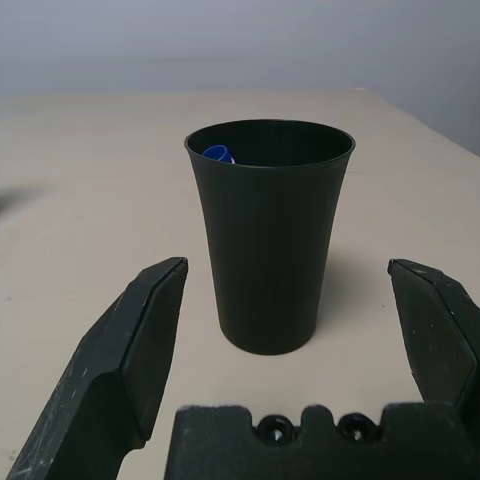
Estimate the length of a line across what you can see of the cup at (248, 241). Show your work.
True size ≈ 13.3 cm
Edges: (227, 338), (275, 120)
Size in the image = √((275 − 227)² + (338 − 120)²) = 223 px
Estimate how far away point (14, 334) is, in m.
0.243
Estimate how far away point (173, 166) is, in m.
0.514
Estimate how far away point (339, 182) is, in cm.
19.7
